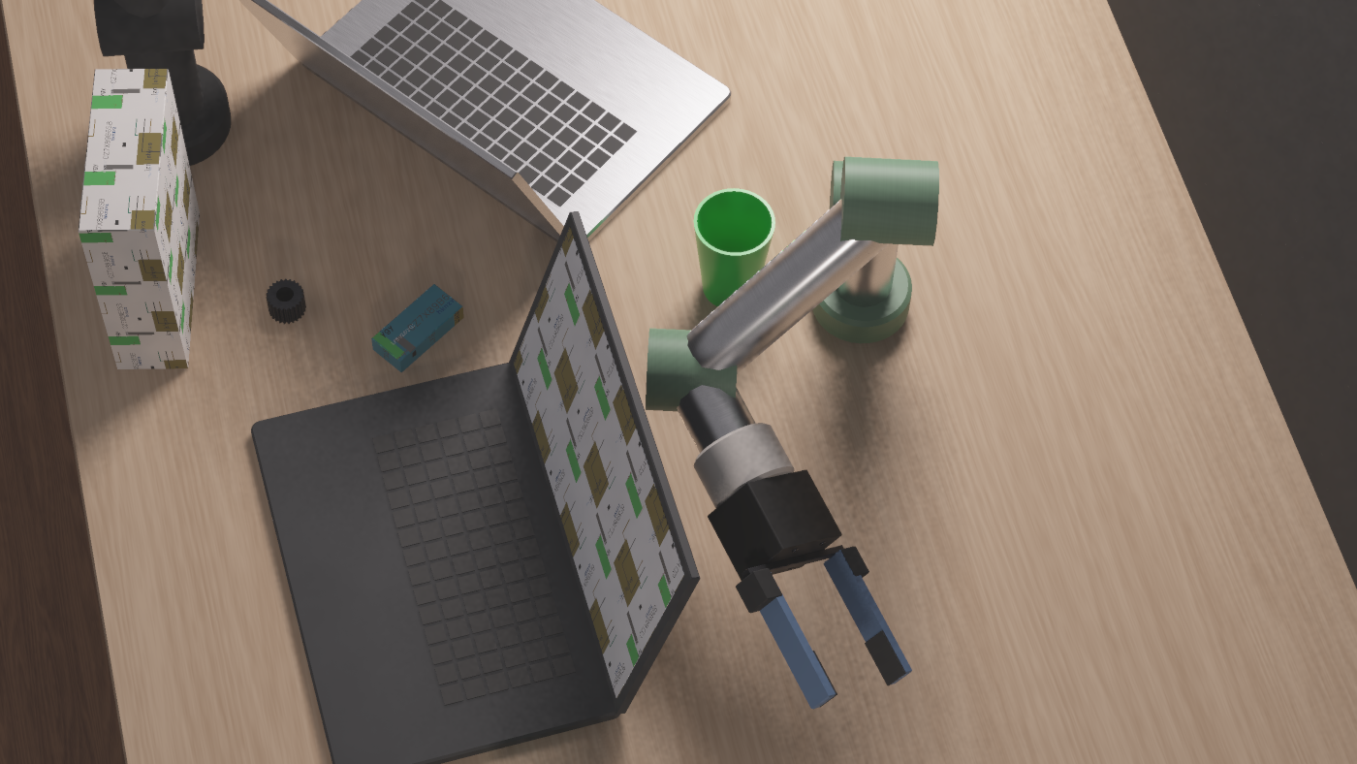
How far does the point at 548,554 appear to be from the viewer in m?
2.375

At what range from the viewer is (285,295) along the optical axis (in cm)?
250.8

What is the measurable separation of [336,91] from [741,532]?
675 mm

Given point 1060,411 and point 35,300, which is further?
point 35,300

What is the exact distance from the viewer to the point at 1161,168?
2.613m

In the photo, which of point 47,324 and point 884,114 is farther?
point 47,324

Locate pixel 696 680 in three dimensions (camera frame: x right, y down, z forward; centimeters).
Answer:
(1.5, 24.7, 232.9)

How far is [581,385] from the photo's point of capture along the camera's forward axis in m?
2.314

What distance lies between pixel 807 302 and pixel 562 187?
0.417 meters

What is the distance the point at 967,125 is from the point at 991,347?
24.6cm

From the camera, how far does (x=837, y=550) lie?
2.284m

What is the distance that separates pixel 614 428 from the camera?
88.70 inches

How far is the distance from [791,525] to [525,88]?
606 millimetres

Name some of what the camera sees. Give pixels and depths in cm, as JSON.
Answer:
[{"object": "gear", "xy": [286, 301], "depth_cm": 251.6}, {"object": "cup", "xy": [732, 239], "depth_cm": 251.6}]

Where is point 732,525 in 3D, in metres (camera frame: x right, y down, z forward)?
(0.043, 0.115, 2.241)

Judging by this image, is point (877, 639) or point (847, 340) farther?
point (847, 340)

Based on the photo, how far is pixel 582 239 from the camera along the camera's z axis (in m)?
2.293

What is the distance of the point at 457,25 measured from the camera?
105.03 inches
